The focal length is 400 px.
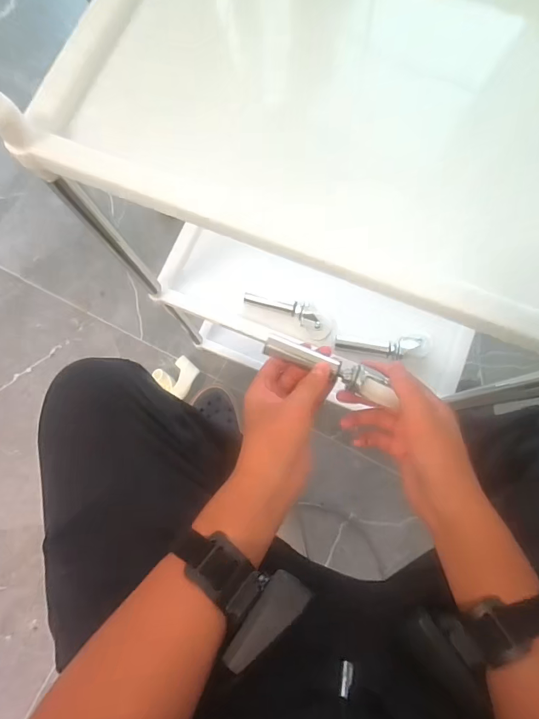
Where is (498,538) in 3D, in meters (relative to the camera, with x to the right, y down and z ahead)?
(0.172, 0.135, 0.303)

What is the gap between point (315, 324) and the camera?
557 millimetres

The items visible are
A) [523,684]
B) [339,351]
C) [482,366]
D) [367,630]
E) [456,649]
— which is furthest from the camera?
[482,366]

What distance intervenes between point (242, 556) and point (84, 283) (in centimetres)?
84.1

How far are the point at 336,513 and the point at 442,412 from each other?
56.3cm

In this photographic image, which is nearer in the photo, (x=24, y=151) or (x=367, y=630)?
(x=24, y=151)

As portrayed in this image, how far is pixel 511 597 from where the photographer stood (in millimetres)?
287

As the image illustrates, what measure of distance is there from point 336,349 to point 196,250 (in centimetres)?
25.9

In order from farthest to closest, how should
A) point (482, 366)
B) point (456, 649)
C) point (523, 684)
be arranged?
point (482, 366), point (456, 649), point (523, 684)

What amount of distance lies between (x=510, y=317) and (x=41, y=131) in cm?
34.4

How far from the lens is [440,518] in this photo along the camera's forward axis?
0.317 metres

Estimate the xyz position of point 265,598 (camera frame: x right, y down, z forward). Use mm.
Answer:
(-3, 170, 288)

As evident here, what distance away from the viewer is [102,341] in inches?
35.99

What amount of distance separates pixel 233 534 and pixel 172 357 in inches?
25.08

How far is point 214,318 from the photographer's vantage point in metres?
0.579

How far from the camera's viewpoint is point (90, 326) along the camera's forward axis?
92.2cm

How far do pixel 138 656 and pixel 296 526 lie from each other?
1.948ft

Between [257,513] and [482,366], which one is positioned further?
[482,366]

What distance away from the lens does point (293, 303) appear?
22.31 inches

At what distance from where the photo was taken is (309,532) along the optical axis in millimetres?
816

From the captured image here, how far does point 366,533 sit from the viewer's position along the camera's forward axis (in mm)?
806

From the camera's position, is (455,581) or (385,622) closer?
(455,581)

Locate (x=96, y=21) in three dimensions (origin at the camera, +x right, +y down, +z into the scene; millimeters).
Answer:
(-130, -255, 304)
